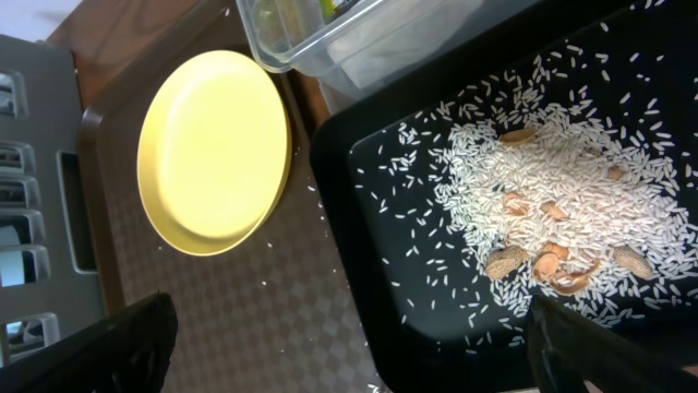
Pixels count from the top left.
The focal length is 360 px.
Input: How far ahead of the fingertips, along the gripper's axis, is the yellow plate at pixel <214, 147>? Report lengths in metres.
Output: 0.247 m
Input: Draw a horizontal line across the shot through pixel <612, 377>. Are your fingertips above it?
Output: yes
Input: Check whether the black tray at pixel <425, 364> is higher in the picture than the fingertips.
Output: no
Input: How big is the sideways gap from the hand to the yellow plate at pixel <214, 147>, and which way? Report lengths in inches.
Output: left 4.9 in
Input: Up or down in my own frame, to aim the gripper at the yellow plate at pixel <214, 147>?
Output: down
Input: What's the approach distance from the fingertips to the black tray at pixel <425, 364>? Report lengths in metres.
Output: 0.098 m
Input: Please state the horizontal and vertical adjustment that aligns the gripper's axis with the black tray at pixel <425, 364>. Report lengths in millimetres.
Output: right 53 mm and down 131 mm
